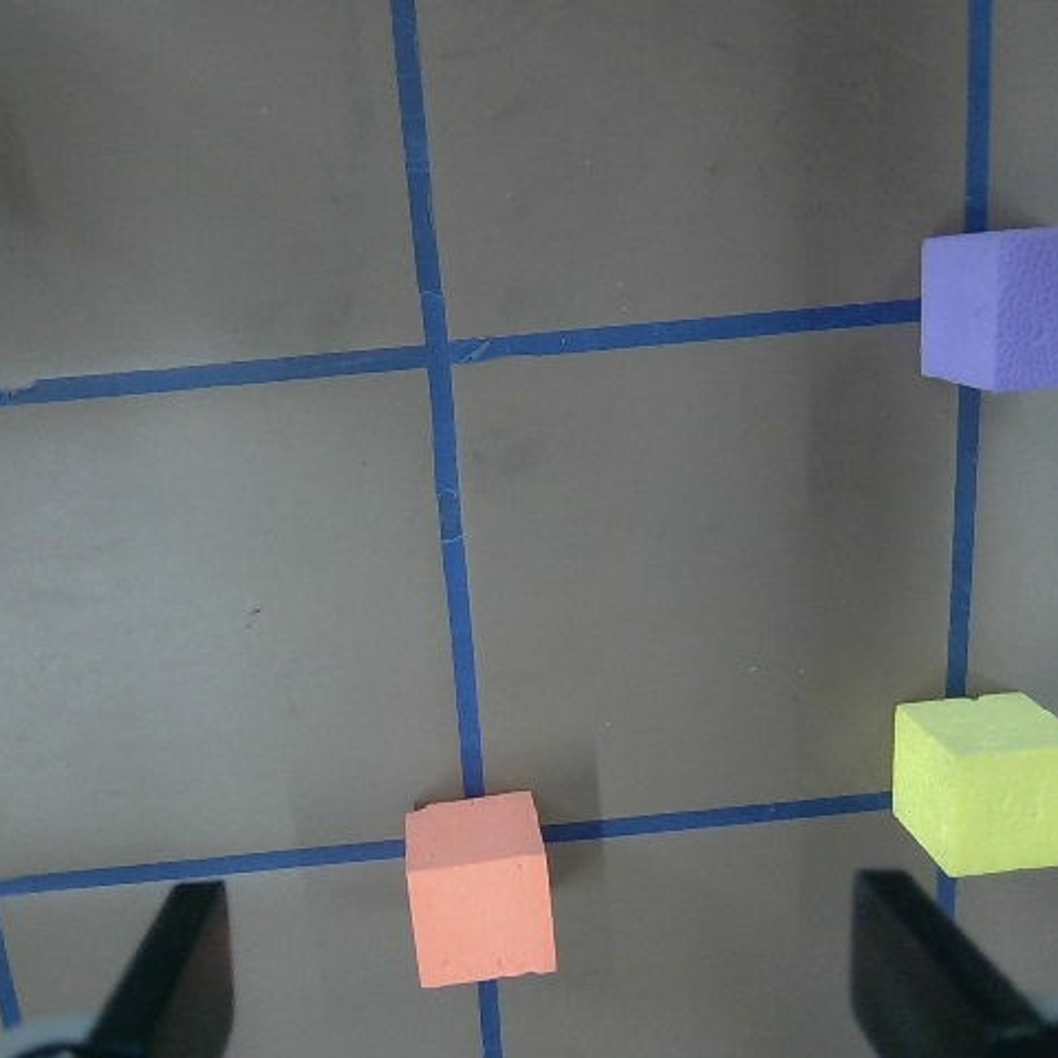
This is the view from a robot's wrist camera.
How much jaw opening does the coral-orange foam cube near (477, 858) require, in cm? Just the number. 5.8
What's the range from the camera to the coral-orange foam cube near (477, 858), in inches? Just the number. 17.3
